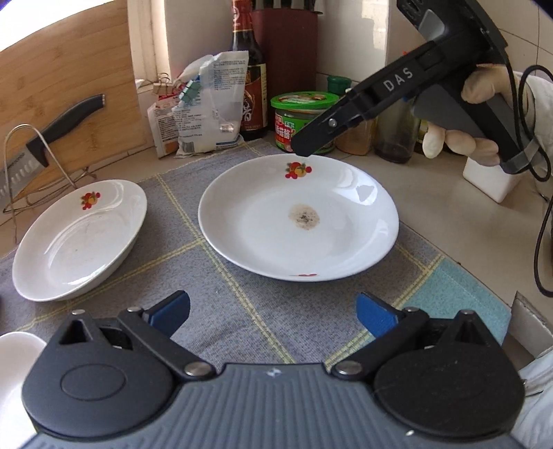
Along the depth axis, the white plate @ 297,217 lies beyond the spot at 186,290 by 2.5 in.
The distance from the camera to the grey mat @ 241,294 is 7.7 in.
The distance between the lens and the spot at 354,69 is 14.1 in.
As the crow flies, the white plate @ 297,217 to the spot at 311,313 is 4.2 in.
Between the grey mat @ 241,294 and the spot at 208,136, the distance is 10.1 in.
The spot at 208,136 sits 14.0 in from the camera.
From where the picture was taken, the spot at 187,143 is about 14.2 in away.
Between the spot at 311,313 and the spot at 134,228, the more distant from the lens is the spot at 134,228.
